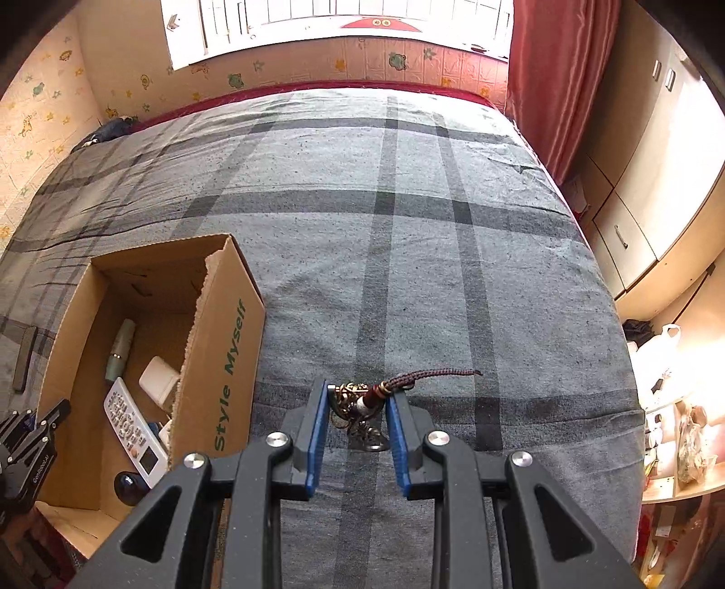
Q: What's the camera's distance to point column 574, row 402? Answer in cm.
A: 22.6 centimeters
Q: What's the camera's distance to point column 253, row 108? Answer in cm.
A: 58.4 centimeters
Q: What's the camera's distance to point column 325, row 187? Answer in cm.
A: 40.4 centimeters
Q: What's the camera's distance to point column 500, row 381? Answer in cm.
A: 25.0 centimeters
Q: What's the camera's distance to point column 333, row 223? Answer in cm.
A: 36.3 centimeters
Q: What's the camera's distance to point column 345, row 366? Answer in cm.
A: 26.4 centimeters
